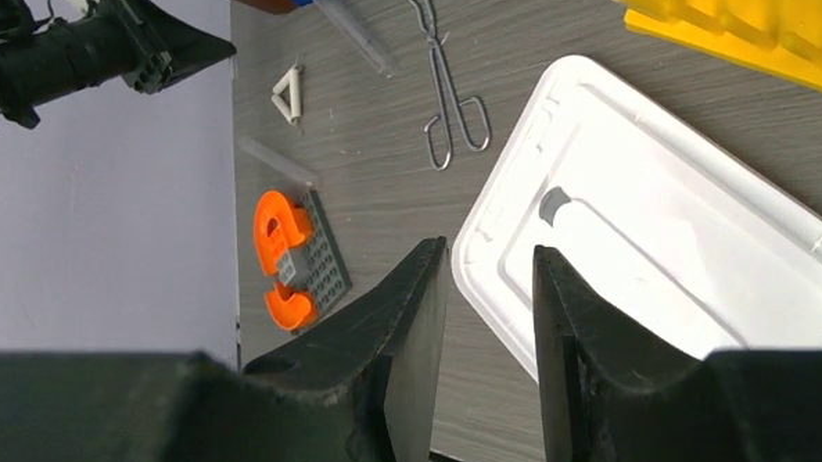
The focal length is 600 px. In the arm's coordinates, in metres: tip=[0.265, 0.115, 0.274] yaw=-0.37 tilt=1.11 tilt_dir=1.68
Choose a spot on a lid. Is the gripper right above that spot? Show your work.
Lid: at (688, 240)
Going straight down, the gripper lands at: (801, 228)
Error right in the picture: about -0.070 m
Error up in the picture: about -0.009 m
Picture right, in the arm's axes = (cos(yaw), sin(yaw)) = (cos(-0.37), sin(-0.37)) = (0.932, -0.362)
Picture up, in the arm's axes = (-sin(yaw), cos(yaw)) = (0.362, 0.932)
Move = error right * picture right + error up * picture up = -0.070 * (0.932, -0.362) + (-0.009) * (0.362, 0.932) = (-0.068, 0.017) m
New position = tip + move = (0.265, 0.115) + (-0.068, 0.017) = (0.197, 0.132) m
Distance to move = sqrt((-0.068)^2 + 0.017^2) = 0.070 m
Lined up (within 0.02 m)? 0.070 >= 0.02, so no
